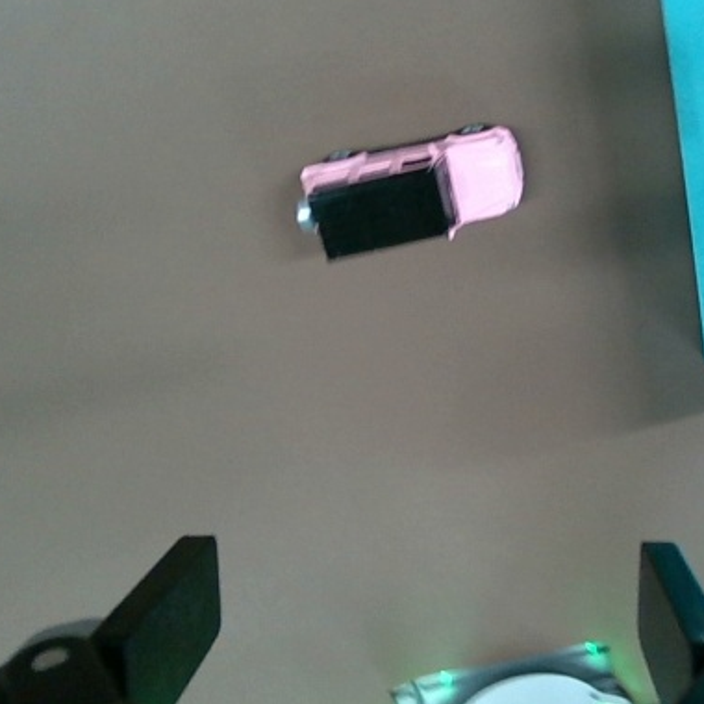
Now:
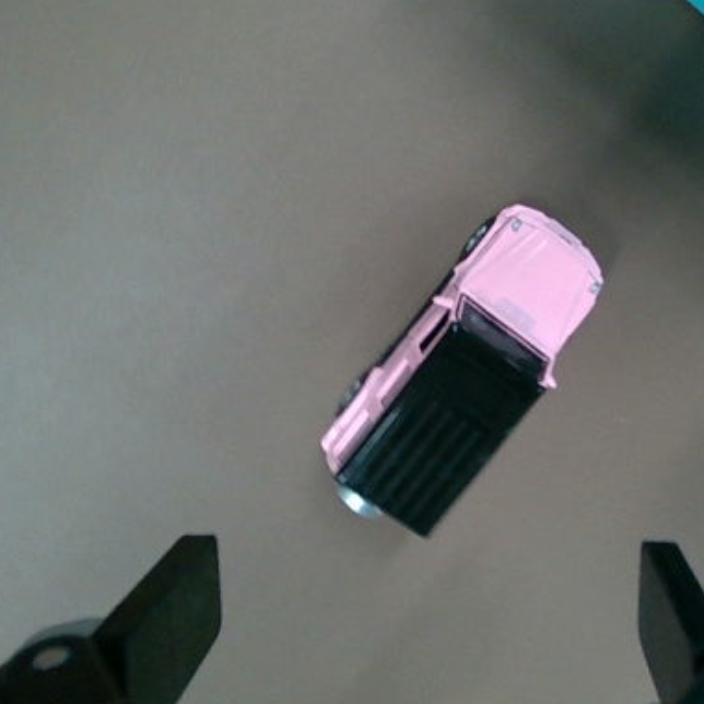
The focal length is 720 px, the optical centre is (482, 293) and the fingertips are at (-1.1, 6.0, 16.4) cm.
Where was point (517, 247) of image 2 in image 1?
[488, 153]
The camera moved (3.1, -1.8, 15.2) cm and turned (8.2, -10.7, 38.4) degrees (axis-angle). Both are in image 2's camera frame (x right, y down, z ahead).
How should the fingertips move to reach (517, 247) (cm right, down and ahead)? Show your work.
Match in image 1: (488, 153)
Lens distortion: small
With the camera's turn undone = (488, 153) rotated by (-8.2, 10.7, -38.4) degrees = (558, 233)
Disparity in x = 558 - 517 = 41 px
Pixels from centre = 558 - 482 = 76 px
Depth = (focal length * move right - pixels from centre * move ahead) / disparity = (720 * 3.1 - 76 * 15.2) / 41 = (2232 - 1155.2) / 41 = 1076.8 / 41 = 26.3 cm
Right of the camera = (x - centre x) * depth / focal length = (517 - 482) * 26.3 / 720 = 1.3 cm
Down from the camera = (y - centre y) * depth / focal length = (247 - 293) * 26.3 / 720 = -1.7 cm
Offset = (right, down, depth) - fingertips = (1.3, -1.7, 26.3) - (-1.1, 6.0, 16.4) = (2.4, -7.7, 9.9) cm
Between the fingers? no
